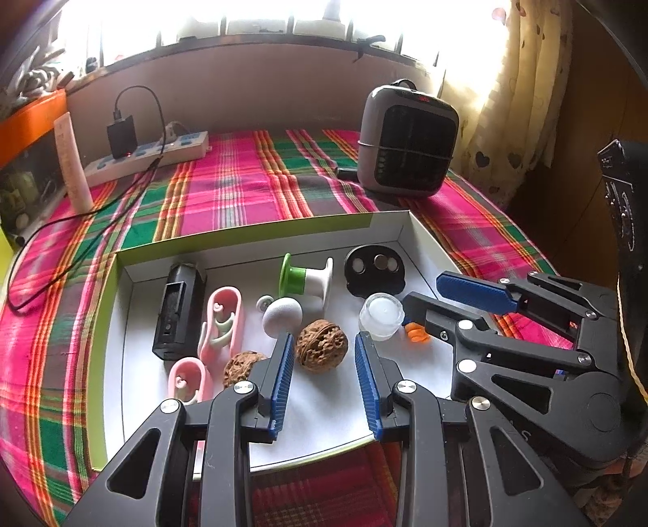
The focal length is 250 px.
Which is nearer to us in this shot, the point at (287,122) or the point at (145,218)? The nearer one is the point at (145,218).
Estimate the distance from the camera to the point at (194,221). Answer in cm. Around 21.4 centimeters.
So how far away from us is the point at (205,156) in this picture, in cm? The point at (205,156) sits about 32.3 centimeters away.
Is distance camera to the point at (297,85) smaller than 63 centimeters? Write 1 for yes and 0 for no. 1
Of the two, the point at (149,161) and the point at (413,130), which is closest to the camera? The point at (413,130), by the look of it.
